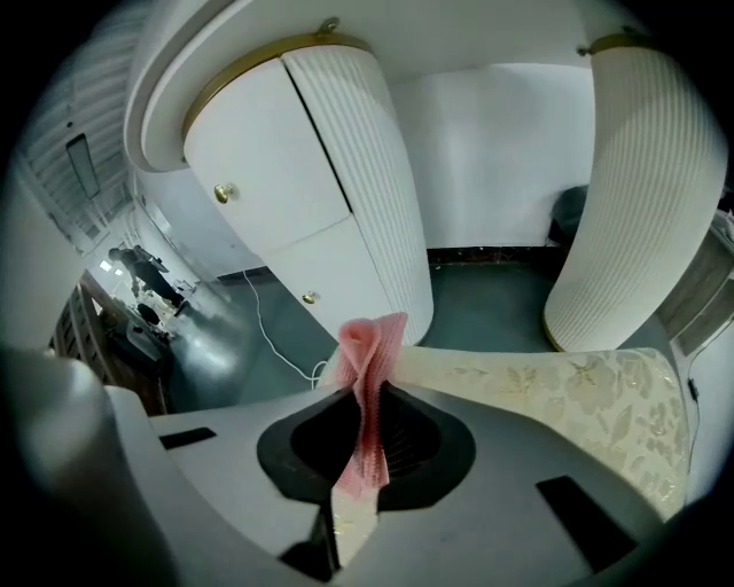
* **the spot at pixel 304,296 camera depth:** 31.9 cm
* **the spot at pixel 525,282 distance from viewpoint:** 55.9 cm
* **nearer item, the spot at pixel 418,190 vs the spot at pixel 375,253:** the spot at pixel 375,253
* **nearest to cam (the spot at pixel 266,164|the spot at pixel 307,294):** the spot at pixel 266,164
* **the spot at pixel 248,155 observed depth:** 14.1 cm
